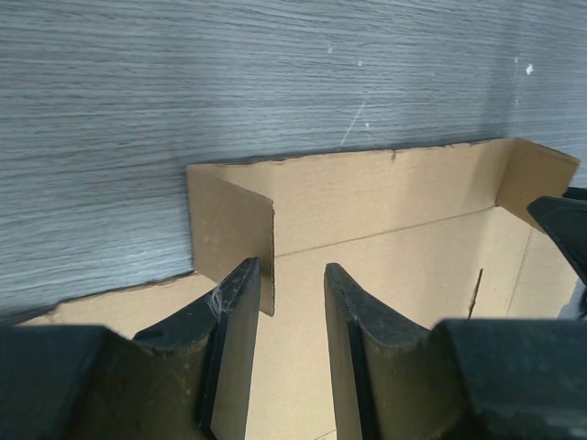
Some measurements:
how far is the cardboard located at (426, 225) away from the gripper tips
15.8 centimetres

